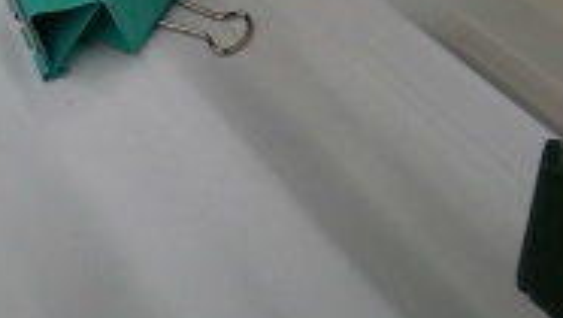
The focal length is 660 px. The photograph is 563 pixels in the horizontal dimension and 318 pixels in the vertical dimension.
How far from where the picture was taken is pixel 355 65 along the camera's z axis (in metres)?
0.195

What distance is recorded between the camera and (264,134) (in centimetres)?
18.0

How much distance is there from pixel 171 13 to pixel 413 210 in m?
0.093

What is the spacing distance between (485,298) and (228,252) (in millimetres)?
57

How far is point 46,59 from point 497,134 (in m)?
0.124

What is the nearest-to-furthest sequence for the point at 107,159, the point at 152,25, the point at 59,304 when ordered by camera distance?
1. the point at 59,304
2. the point at 107,159
3. the point at 152,25

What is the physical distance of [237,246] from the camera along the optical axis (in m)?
0.161

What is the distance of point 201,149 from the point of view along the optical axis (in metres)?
0.176

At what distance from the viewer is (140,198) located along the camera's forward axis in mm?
166

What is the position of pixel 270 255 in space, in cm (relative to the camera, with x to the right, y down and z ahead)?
(-0.3, 2.3, 16.1)

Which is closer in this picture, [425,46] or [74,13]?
[74,13]

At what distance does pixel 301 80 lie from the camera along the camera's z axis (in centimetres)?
19.1

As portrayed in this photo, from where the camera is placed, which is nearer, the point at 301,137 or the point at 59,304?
the point at 59,304

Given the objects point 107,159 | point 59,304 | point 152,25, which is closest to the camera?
point 59,304

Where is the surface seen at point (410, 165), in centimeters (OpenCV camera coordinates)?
(3.1, 0.1, 17.7)

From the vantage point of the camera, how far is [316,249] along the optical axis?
163mm

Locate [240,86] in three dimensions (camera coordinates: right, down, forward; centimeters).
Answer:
(-1.2, -2.1, 18.9)

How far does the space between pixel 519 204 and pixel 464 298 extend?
0.029 metres

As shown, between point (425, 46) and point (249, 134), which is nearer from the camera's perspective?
point (249, 134)

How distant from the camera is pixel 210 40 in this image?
19.7 cm

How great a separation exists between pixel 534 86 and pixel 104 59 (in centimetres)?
12.0

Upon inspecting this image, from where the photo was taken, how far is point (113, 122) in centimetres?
17.9
